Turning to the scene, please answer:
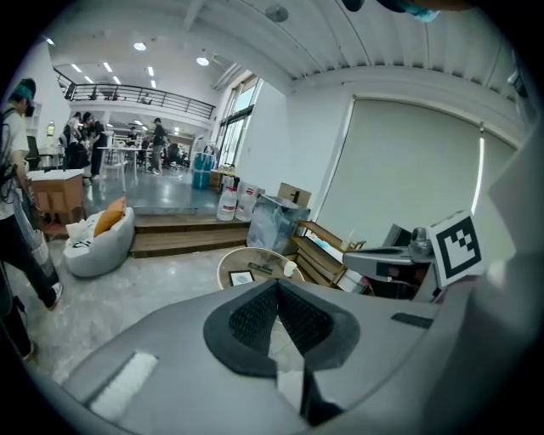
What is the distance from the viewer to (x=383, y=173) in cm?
119.4

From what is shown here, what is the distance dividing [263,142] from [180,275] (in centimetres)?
260.0

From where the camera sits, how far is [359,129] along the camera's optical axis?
1338 millimetres

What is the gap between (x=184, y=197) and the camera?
208.3 centimetres

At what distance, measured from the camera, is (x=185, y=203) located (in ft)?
6.153

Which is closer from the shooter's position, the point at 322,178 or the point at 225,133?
the point at 322,178

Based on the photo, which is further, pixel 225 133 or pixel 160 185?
pixel 225 133

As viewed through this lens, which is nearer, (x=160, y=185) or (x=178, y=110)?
(x=160, y=185)

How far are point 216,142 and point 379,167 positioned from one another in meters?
6.258

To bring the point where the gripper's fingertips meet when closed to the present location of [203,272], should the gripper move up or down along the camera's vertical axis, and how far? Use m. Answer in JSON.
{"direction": "down", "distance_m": 0.531}

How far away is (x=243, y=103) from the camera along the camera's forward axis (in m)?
3.764

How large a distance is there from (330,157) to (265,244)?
1346 millimetres

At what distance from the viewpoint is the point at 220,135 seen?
497.5 centimetres

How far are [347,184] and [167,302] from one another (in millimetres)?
2242

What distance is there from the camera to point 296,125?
182.4 centimetres

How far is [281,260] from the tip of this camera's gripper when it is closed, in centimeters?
102.5

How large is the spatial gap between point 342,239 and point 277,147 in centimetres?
183.3

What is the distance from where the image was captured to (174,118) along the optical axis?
167.42 inches

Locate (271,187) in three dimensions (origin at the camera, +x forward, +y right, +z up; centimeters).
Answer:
(222.9, -4.4, 49.3)

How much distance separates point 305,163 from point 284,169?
401mm

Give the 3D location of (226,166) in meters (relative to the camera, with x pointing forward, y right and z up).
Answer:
(3.243, -1.285, 1.310)

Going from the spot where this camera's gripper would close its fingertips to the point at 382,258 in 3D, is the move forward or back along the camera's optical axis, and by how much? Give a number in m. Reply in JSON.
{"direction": "forward", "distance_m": 0.023}

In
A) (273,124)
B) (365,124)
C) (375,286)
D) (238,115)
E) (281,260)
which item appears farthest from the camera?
(238,115)

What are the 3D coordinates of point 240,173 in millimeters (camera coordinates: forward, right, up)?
(3014, -810, 1019)

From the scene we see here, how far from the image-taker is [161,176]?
2.952 meters

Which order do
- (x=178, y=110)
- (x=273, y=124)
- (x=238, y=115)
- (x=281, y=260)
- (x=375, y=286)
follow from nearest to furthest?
(x=375, y=286), (x=281, y=260), (x=273, y=124), (x=238, y=115), (x=178, y=110)

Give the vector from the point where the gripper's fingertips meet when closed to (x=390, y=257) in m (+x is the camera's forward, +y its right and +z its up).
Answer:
(0.019, 0.143, -0.001)
